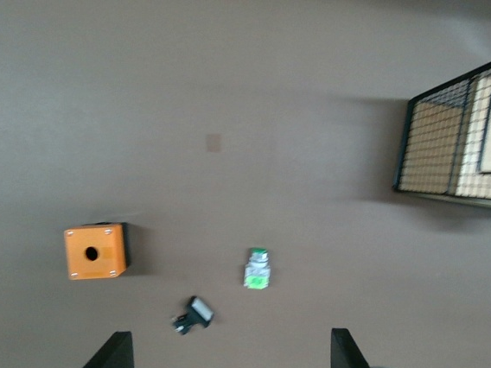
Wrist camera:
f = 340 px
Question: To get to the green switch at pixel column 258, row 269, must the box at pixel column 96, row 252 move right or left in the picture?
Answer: right

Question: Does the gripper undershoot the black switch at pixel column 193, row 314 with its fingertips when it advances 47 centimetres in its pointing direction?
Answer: no

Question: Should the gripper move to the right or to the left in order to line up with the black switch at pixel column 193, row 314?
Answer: left

